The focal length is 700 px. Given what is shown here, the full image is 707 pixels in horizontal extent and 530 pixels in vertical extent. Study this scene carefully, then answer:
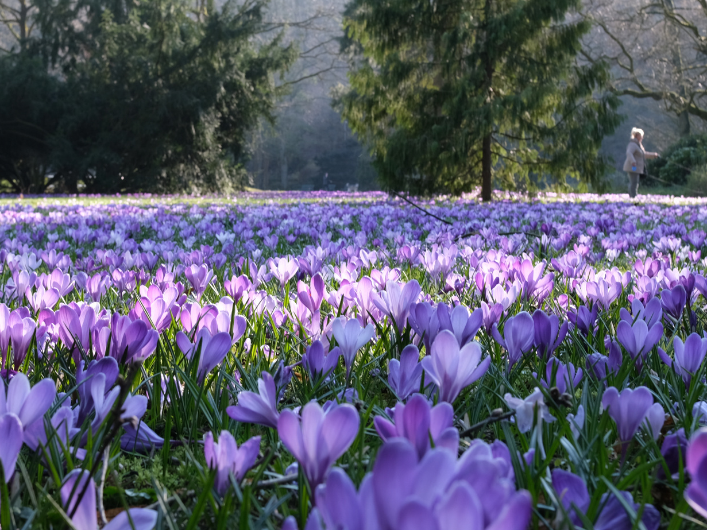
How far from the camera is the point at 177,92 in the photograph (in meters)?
25.1

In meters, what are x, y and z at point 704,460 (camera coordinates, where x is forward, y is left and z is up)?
(0.52, -0.27, -0.15)

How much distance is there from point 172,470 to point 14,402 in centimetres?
35

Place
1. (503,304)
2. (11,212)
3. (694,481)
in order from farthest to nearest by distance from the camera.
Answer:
(11,212) > (503,304) > (694,481)

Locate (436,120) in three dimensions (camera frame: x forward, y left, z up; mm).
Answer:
(16295, -1939, 3353)

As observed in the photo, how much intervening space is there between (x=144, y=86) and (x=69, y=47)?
22.3 ft

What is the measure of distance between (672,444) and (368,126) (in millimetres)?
16802

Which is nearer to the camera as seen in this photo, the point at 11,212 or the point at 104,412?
the point at 104,412

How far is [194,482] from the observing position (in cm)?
101

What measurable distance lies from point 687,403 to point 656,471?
0.33 metres

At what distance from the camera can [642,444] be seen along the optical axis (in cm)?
101

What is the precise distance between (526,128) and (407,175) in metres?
2.97

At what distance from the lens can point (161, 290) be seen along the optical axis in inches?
82.2

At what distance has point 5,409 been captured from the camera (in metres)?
0.91

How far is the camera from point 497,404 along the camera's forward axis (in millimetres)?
1345

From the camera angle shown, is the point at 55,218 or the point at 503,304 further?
the point at 55,218

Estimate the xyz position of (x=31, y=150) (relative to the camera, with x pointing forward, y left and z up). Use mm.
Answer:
(25616, 11373, 4058)

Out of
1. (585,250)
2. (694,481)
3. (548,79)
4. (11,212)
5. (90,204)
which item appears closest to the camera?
(694,481)

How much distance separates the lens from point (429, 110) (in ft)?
54.3

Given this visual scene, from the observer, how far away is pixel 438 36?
53.2ft

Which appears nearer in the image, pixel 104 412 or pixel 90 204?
pixel 104 412

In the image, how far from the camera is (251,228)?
5986 mm

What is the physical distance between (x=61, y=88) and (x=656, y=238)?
25015 millimetres
